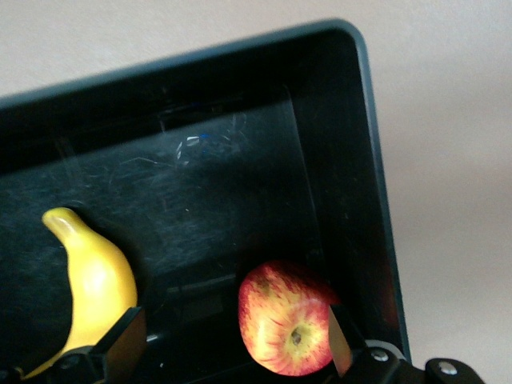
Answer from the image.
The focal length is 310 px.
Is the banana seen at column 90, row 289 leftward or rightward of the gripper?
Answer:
Left.
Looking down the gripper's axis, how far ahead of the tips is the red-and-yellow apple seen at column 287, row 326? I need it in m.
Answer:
0.022 metres.
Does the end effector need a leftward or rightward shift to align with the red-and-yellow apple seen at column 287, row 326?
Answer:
Right.
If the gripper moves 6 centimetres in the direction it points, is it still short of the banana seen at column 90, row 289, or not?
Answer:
No.
